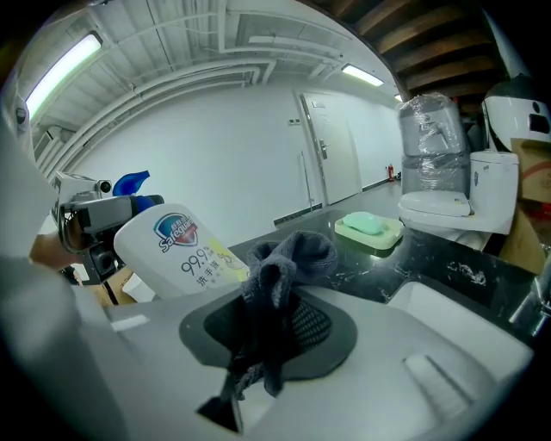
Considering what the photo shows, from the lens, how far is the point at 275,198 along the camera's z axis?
75.90 inches

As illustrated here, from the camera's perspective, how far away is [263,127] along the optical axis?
1.68 m

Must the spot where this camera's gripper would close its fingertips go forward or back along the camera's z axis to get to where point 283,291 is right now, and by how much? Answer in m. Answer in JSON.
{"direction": "back", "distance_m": 0.031}

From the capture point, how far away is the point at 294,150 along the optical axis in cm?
187.5

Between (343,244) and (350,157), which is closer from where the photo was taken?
(343,244)

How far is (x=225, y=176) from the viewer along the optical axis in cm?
166.5

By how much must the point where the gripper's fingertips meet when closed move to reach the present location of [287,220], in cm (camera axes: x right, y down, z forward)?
(22.8, 0.8, 193.3)

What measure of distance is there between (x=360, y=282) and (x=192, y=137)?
2.10 m

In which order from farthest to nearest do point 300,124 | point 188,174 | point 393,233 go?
1. point 300,124
2. point 188,174
3. point 393,233

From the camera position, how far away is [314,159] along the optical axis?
2.00m

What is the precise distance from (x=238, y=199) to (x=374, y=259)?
69.44 inches

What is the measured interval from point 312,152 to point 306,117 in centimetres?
61.5

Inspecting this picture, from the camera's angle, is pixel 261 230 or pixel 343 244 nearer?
pixel 343 244

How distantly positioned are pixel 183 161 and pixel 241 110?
1.08m

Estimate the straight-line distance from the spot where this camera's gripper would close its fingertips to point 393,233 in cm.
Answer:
22.2

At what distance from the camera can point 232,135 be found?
5.187ft

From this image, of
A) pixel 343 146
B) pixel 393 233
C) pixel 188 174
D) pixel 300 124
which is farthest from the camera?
pixel 343 146

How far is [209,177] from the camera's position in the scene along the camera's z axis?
160.7cm

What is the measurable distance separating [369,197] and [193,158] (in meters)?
2.96

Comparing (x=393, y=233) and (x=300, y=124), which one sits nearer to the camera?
(x=393, y=233)

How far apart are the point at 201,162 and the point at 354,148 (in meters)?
2.73

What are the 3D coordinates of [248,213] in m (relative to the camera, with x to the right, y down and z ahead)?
(-0.356, -0.044, 1.851)

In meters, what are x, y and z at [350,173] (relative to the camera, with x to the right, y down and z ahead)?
(1.522, -0.836, 2.262)

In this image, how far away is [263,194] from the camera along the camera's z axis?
186.3cm

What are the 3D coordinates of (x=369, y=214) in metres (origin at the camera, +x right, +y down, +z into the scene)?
(0.200, -0.003, 0.233)

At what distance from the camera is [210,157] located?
155.7cm

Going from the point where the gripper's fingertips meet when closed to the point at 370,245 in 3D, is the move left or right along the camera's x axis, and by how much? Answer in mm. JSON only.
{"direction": "right", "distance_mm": 165}
